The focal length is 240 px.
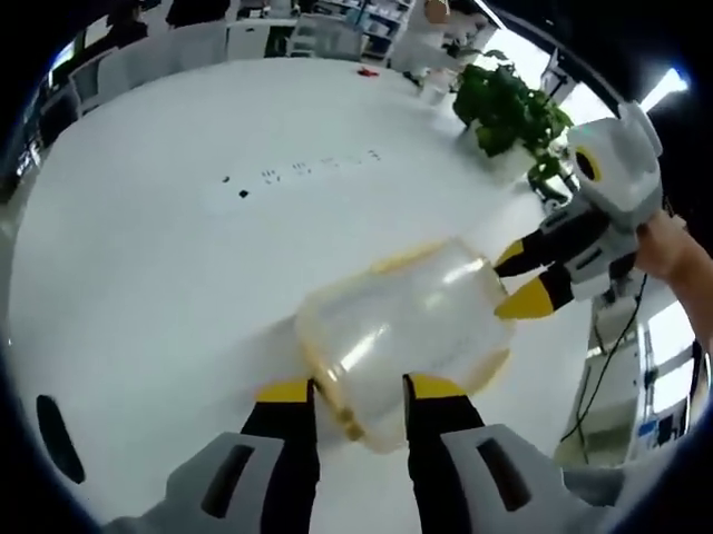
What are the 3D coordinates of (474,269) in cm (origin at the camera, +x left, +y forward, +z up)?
(-9.8, 19.2, -0.2)

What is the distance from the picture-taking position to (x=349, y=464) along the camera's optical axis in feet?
0.470

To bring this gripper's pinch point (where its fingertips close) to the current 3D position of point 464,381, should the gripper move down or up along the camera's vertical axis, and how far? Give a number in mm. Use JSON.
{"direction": "down", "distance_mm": 35}

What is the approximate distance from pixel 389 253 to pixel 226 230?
171mm

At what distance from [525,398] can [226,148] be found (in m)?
0.528

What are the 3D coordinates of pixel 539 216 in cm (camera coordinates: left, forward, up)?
(-49.7, 51.7, 14.3)

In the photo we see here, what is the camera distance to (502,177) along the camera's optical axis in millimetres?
468

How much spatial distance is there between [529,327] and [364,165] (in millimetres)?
351

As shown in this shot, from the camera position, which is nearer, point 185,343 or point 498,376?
point 185,343

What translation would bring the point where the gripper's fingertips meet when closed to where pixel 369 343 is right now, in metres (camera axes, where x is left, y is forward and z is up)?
(-0.007, 0.017, 0.004)

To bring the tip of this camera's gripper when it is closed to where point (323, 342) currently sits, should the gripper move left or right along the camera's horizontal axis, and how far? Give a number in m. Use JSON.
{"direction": "left", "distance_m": 0.021}

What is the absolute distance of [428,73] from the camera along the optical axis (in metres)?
0.544

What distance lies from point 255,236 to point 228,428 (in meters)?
0.173

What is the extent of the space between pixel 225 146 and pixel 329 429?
345 millimetres

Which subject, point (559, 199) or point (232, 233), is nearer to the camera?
point (232, 233)

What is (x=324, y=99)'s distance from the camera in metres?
0.393

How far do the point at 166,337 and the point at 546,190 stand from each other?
37.00 inches

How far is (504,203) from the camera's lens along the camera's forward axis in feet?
1.441

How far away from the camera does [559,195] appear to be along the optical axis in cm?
56.7

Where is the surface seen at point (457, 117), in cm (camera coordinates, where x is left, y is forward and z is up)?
(-32.5, 64.8, 51.7)

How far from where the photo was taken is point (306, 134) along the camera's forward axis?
311 millimetres

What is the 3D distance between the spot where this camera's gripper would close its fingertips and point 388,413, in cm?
4.4

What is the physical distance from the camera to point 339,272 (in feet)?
0.732

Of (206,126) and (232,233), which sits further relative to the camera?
(206,126)

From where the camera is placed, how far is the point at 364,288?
0.158m

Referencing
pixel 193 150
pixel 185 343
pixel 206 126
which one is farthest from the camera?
pixel 206 126

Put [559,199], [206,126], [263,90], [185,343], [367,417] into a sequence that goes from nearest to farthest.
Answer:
[367,417] → [185,343] → [206,126] → [263,90] → [559,199]
